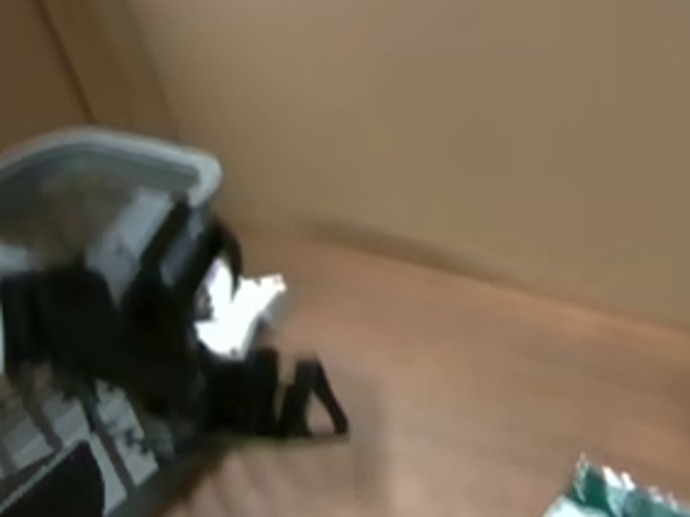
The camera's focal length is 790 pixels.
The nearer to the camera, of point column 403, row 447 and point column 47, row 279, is point column 47, row 279.
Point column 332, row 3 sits 33 inches from the camera.
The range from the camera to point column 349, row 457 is 32 inches.
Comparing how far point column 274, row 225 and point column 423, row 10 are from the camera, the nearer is point column 423, row 10.
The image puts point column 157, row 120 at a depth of 48 inches.
